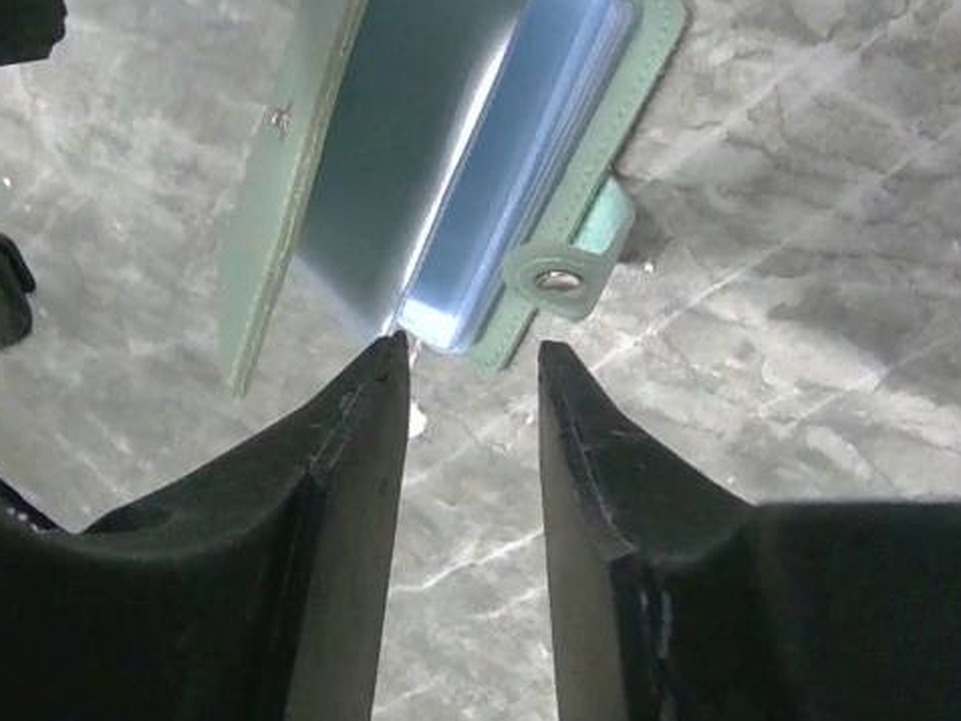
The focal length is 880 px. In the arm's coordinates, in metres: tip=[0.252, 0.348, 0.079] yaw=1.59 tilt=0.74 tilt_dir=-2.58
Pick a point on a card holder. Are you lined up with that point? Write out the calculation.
Card holder: pixel (377, 109)
Where the gripper would land if lowered straight down: (599, 262)
Gap right in the picture ≈ -0.031 m
Gap up in the picture ≈ 0.039 m
Picture right, in the arm's axes = (cos(yaw), sin(yaw)) = (cos(1.59), sin(1.59)) = (-0.019, 1.000)
Picture up, in the arm's axes = (-sin(yaw), cos(yaw)) = (-1.000, -0.019)
Move = gap right · picture right + gap up · picture up = -0.031 · (-0.019, 1.000) + 0.039 · (-1.000, -0.019) = (-0.038, -0.032) m
Target = tip + move = (0.252, 0.348) + (-0.038, -0.032) = (0.214, 0.316) m
Distance to move = √((-0.038)² + (-0.032)²) = 0.050 m
Lined up (within 0.02 m)? 0.050 ≥ 0.02, so no
